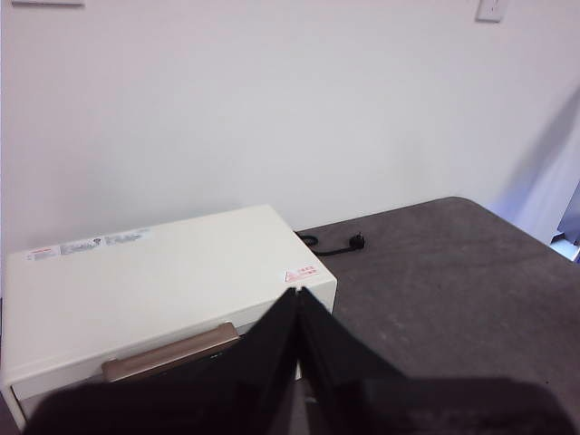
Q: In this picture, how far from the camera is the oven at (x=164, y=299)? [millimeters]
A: The camera is 467 millimeters from the oven at (x=164, y=299).
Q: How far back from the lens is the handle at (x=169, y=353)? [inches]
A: Its depth is about 16.6 inches.
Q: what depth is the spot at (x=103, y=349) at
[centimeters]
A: It's about 40.5 centimeters away.
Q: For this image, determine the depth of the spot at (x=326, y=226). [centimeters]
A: 102.2 centimeters, roughly.
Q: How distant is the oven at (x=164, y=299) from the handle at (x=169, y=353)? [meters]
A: That's roughly 0.069 meters.
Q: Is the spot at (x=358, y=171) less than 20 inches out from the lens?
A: nope
